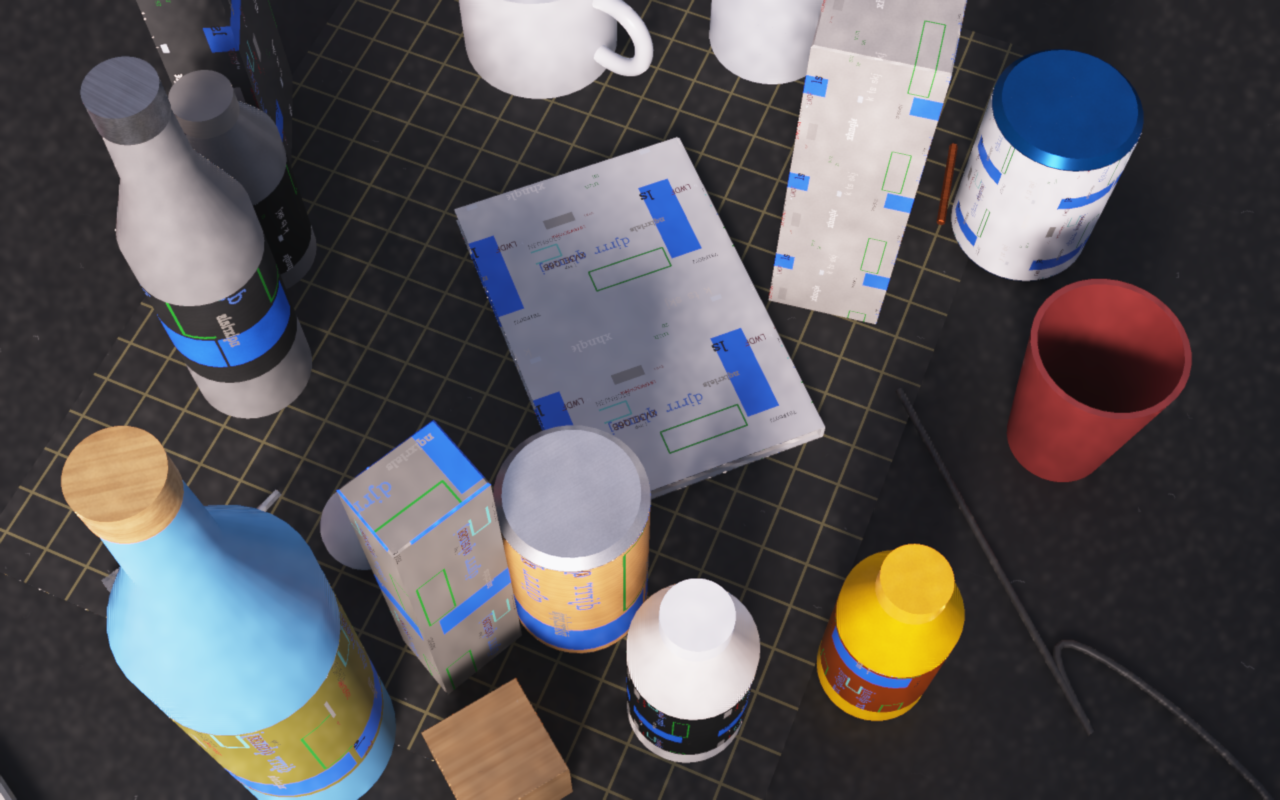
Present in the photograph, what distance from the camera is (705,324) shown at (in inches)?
30.61

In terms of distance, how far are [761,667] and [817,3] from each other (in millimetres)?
362

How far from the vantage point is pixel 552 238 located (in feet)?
2.627

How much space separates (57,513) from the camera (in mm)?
740

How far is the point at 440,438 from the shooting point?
0.556m

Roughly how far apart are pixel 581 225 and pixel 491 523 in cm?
26.9

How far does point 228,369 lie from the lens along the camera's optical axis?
0.716 m

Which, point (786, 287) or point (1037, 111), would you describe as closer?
point (1037, 111)

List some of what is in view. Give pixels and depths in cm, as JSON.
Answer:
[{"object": "book", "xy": [639, 316], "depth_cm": 77.9}]

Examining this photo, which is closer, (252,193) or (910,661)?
(910,661)

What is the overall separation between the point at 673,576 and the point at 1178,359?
259 millimetres

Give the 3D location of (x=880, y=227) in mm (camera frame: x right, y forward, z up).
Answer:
(116, 712, 83)

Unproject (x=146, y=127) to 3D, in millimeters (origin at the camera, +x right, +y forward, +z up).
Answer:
(-192, 574, 106)

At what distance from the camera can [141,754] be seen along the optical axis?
0.688 meters

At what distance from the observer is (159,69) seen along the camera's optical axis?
0.867 m

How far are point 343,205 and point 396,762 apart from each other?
1.025 ft

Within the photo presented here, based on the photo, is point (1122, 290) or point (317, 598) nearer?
point (317, 598)

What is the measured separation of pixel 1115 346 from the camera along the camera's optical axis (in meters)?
0.725
